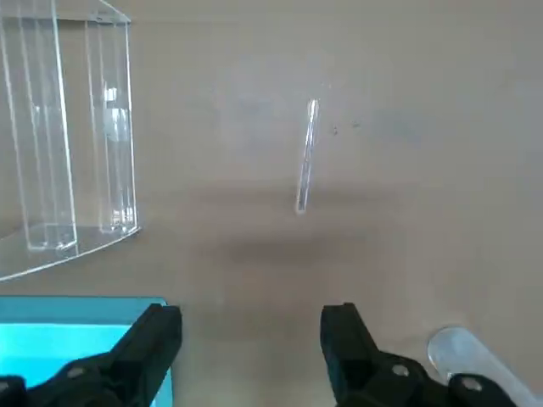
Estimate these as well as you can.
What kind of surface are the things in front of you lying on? A smooth, slightly shiny beige surface
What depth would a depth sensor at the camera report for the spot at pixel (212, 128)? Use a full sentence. Along the camera's viewing axis, the spot at pixel (212, 128) is 19.6 inches out.
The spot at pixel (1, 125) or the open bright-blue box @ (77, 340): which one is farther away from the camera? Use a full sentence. Comparing the spot at pixel (1, 125) with the open bright-blue box @ (77, 340), the object at greater depth is the open bright-blue box @ (77, 340).
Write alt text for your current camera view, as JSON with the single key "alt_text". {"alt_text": "A small clear tube lies on a beige surface near a clear plastic holder and a bright blue container, with two black gripper fingers at the bottom edge."}
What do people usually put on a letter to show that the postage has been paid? A postage stamp
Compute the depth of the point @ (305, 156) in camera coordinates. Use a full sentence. The point @ (305, 156) lies at roughly 20.0 inches from the camera.
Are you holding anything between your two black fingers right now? No, there is nothing between my fingers.
